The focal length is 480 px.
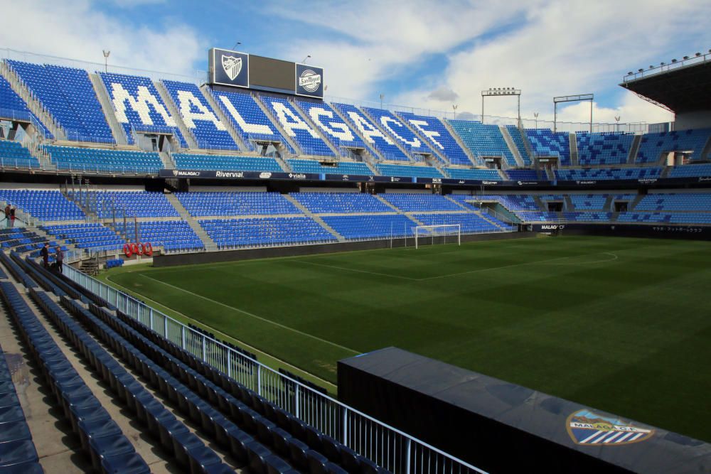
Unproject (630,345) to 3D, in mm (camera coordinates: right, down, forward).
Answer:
(7581, 3001, 13289)

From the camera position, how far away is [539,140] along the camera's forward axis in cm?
6800

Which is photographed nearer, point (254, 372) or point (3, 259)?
point (254, 372)

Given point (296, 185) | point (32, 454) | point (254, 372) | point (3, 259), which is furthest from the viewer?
point (296, 185)

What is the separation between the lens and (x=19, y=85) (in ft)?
128

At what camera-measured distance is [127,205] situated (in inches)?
1419

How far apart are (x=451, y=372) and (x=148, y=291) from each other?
17998mm

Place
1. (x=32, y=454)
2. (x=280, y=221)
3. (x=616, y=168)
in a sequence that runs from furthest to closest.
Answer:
1. (x=616, y=168)
2. (x=280, y=221)
3. (x=32, y=454)

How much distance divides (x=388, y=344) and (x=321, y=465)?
8.41 m

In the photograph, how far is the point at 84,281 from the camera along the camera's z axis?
1820 cm

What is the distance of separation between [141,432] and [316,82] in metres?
57.2

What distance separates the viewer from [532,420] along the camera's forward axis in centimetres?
568

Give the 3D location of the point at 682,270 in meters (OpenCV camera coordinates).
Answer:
(18.33, 1.87, 26.97)

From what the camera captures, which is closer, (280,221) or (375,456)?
(375,456)

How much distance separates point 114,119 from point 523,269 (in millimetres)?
36152

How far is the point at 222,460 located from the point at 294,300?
1405 cm

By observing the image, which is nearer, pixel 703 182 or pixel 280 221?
pixel 280 221

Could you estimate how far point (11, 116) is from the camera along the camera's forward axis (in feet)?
114

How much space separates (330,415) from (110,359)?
14.2 feet

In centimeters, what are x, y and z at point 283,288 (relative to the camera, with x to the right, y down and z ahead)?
(-333, 239, 2222)

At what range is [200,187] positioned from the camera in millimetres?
43875

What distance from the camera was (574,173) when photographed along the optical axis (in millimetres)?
62094

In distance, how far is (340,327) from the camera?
1551 centimetres
